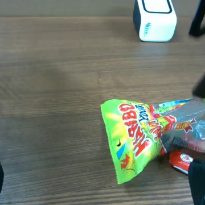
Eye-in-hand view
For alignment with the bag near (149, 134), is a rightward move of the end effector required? Yes.
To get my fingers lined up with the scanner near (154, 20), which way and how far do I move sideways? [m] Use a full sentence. Compared with the fingertips, the scanner near (154, 20) sits off to the side by 0.134 m right.
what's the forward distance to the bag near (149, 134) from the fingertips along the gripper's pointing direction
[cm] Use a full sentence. The fingertips would come level with the bag near (149, 134) after a forward move of 10.8 cm.
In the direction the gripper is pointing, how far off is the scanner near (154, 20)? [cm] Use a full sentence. For the fingertips to be even with the scanner near (154, 20), the arm must advance 40.6 cm.
